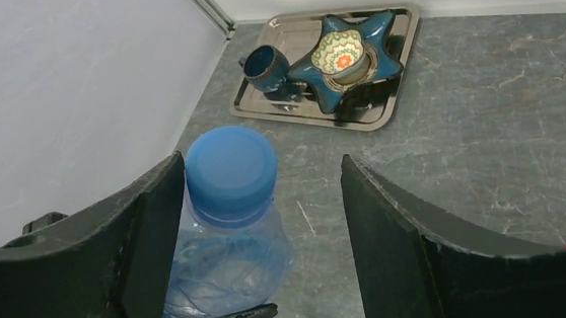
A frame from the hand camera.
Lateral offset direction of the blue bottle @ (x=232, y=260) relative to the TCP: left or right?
left
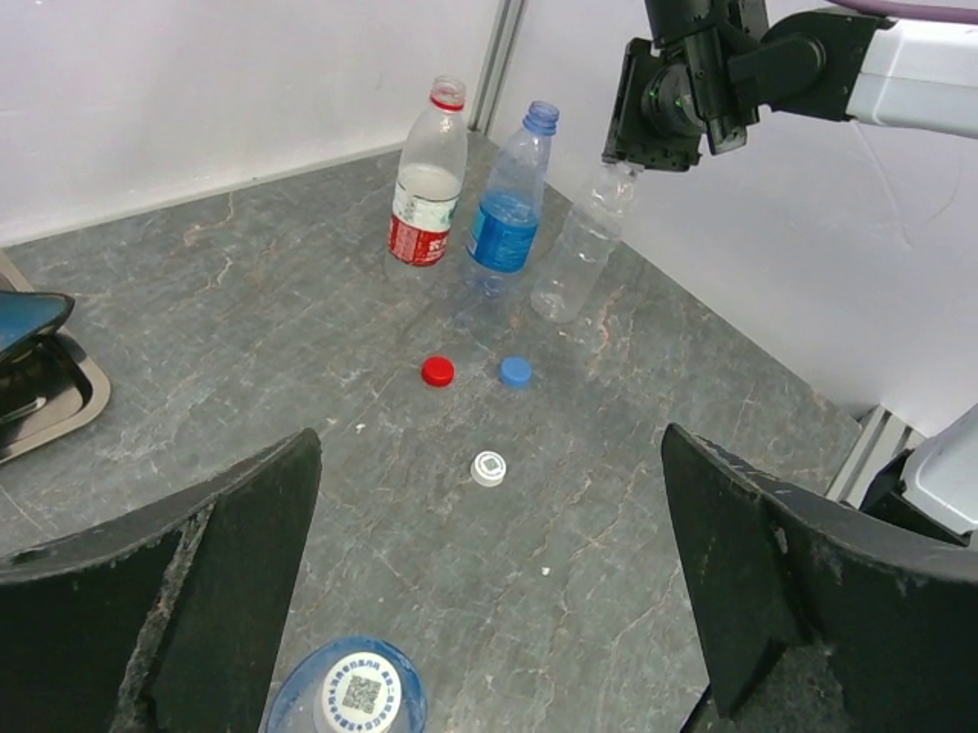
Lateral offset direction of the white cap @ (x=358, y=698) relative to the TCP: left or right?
left
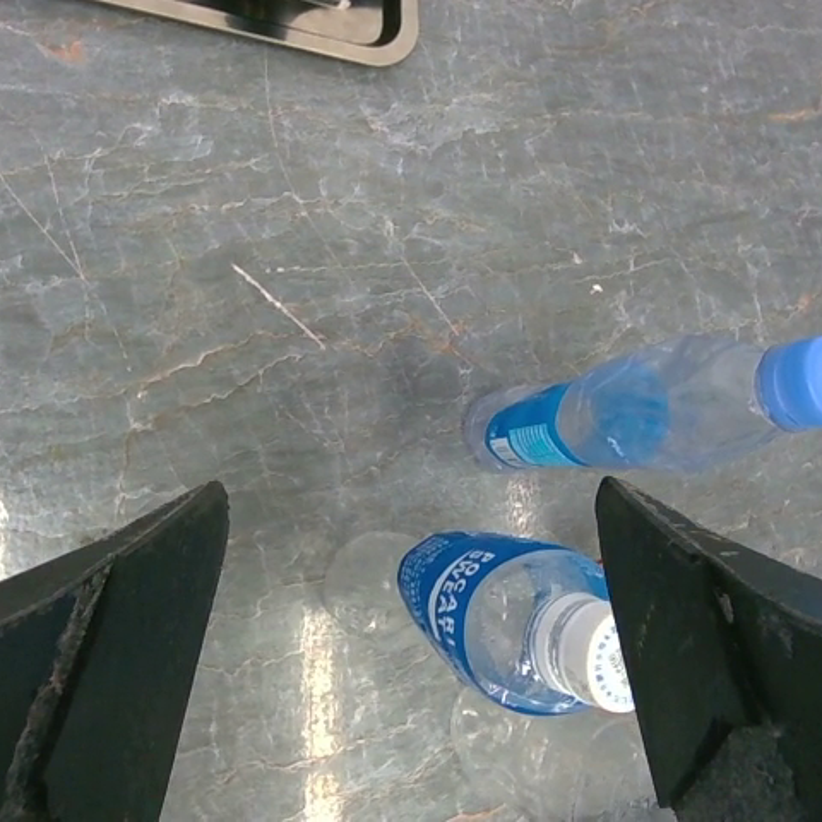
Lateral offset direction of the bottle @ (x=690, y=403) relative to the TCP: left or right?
right
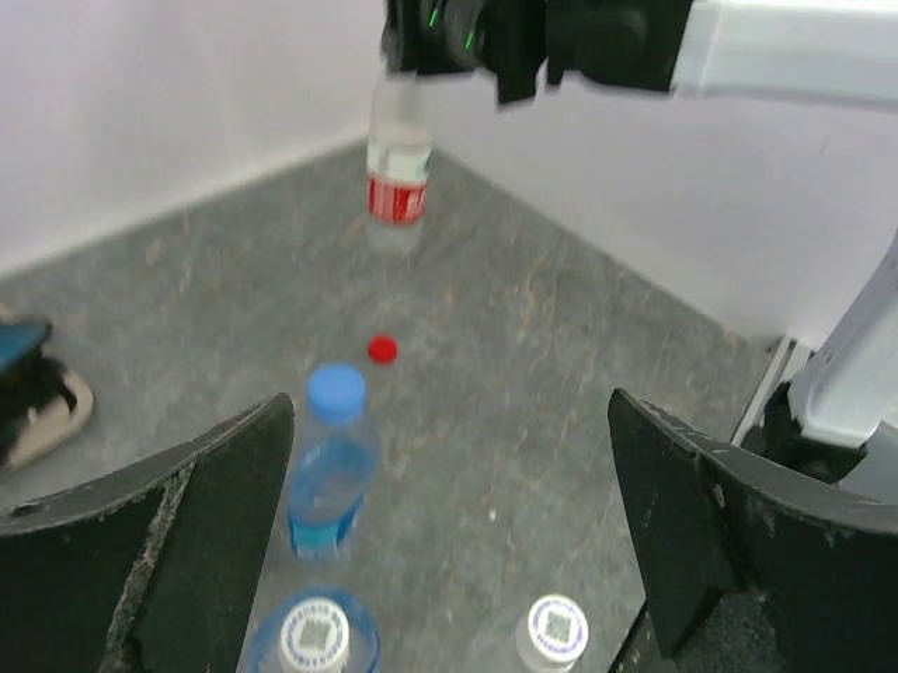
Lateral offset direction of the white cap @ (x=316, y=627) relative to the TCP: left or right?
left
